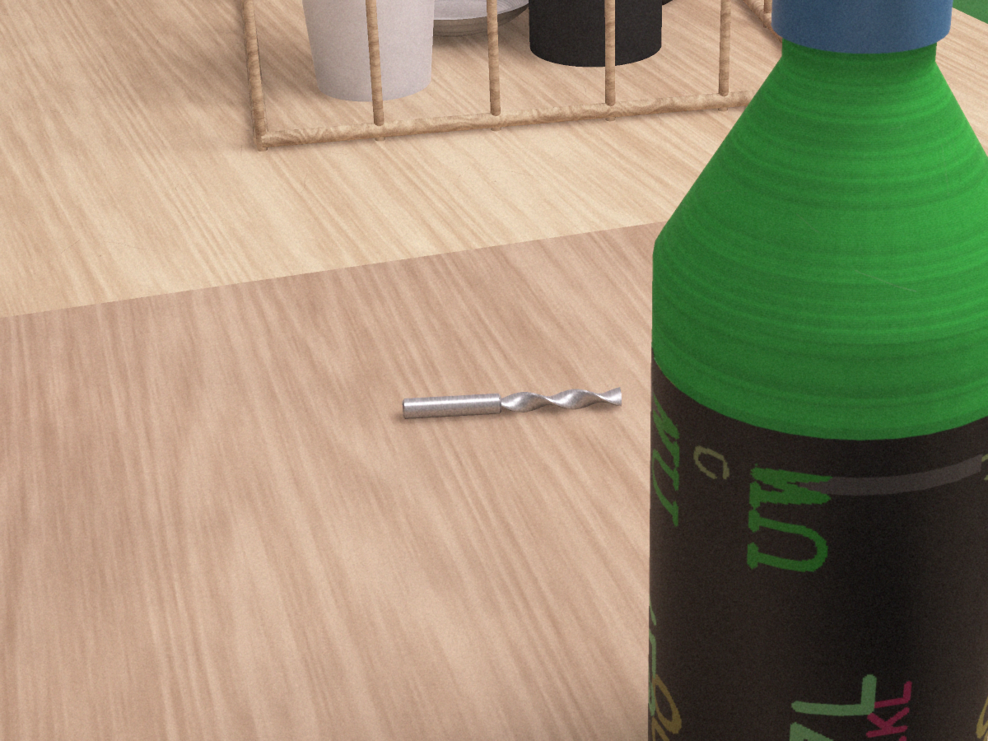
From the viewpoint of this photo, the spot at <751, 440> is 0.318 m away.
The segment joining the spot at <751, 440> and the spot at <804, 692> has a length of 0.053 m.
The distance between the lens and the spot at <887, 218> is 0.303 m.
